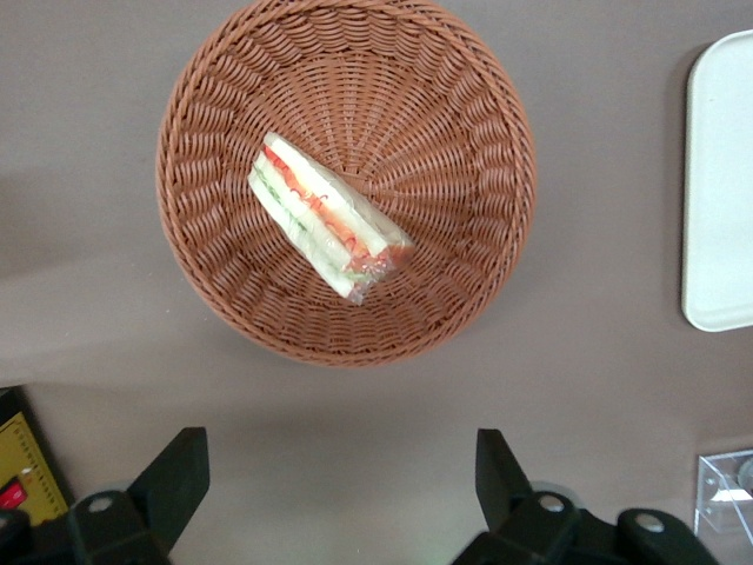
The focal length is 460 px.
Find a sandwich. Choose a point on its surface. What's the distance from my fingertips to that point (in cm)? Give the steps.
Where the fingertips would meet: pixel (345, 434), depth ≈ 16.3 cm
Sandwich: pixel (330, 230), depth ≈ 30.6 cm
Forward = object depth − fingertip depth = 30.6 − 16.3 = 14.3 cm
Right of the fingertips ≈ -2.1 cm
Down from the fingertips ≈ -9.2 cm
Straight-line distance = √(forward² + right² + down²) = √(14.3² + (-2.1)² + (-9.2)²) = 17.1 cm
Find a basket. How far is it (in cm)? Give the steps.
Location: (471, 153)
Edges: (157, 183), (534, 183)
Size in pixels = 534 − 157 = 377 px
True size ≈ 28.7 cm
Depth = focal length × true size ÷ size in pixels = 460 × 28.7 ÷ 377 = 35.0 cm
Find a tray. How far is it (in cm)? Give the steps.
Location: (720, 177)
Edges: (717, 41), (717, 331)
Size in pixels = 331 − 41 = 290 px
True size ≈ 26.2 cm
Depth = focal length × true size ÷ size in pixels = 460 × 26.2 ÷ 290 = 41.6 cm
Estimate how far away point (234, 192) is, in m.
0.39
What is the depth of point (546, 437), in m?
0.49
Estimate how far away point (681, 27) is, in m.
0.37
